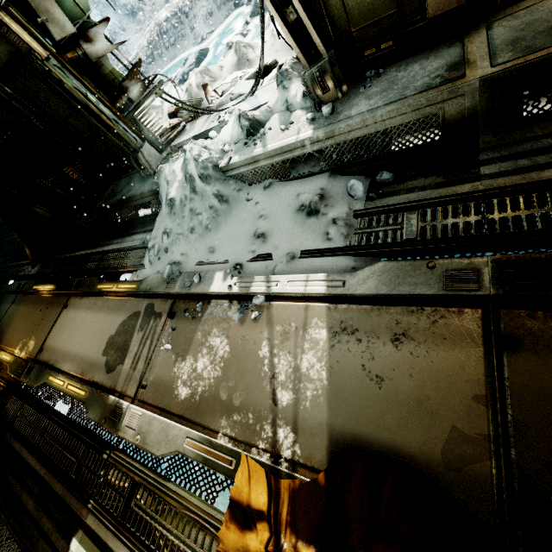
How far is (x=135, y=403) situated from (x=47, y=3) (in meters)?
5.70

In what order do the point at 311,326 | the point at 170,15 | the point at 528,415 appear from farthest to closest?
the point at 170,15 > the point at 311,326 > the point at 528,415

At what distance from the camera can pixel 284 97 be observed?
4000 millimetres

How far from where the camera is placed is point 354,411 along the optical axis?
214cm

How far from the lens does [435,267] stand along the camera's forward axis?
7.48ft

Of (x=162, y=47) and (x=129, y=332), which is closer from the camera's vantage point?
(x=129, y=332)

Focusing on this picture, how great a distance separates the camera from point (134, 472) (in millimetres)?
2898

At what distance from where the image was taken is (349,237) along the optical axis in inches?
113

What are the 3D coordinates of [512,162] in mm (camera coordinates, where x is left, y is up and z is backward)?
(-2056, 985, -2396)

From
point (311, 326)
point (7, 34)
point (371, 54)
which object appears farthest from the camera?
point (7, 34)

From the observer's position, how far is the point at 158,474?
111 inches

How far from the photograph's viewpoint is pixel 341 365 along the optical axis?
2.35m

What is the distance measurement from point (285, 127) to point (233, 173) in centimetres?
99

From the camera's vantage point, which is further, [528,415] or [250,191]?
[250,191]

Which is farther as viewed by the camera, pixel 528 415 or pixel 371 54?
pixel 371 54

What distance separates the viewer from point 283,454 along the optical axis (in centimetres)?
226

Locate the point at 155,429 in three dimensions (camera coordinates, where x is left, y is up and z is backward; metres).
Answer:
(1.31, -1.67, -3.01)

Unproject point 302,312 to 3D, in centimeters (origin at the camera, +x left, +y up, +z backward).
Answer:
(-27, -37, -279)

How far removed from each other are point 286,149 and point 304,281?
183cm

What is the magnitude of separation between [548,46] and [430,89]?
32.8 inches

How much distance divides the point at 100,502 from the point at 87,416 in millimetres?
1132

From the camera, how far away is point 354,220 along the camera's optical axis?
2.96m

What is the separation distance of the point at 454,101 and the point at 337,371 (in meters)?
2.70
